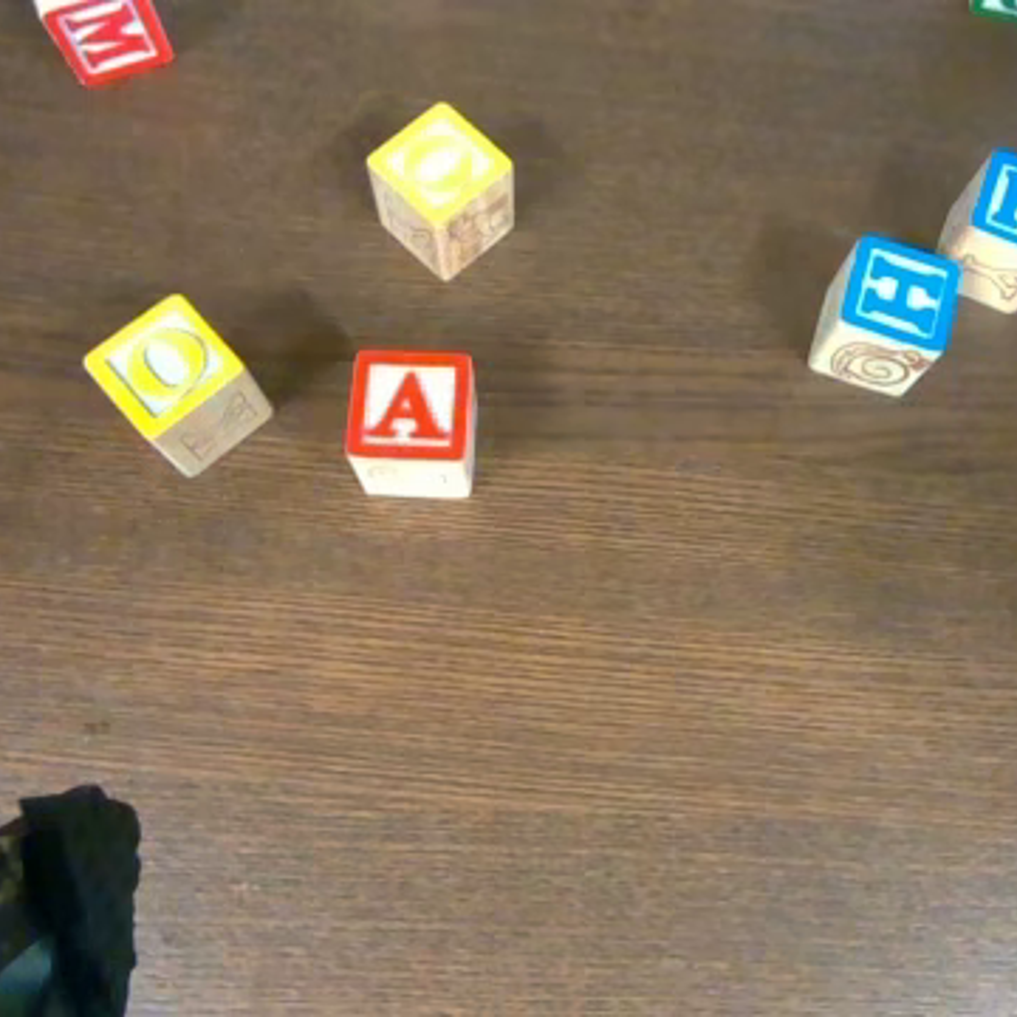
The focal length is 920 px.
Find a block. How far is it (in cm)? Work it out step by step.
Position in the image: (168, 368)
Edges: (130, 326), (232, 448)
Span in the image = sqrt((232 - 130)^2 + (448 - 326)^2) = 159 px
Real span ≈ 4.1 cm
Distance = focal length * real span / span in the image = 920 * 4.1 / 159 = 23.7 cm
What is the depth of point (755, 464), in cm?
27.0
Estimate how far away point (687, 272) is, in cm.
28.8
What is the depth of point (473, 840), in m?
0.234
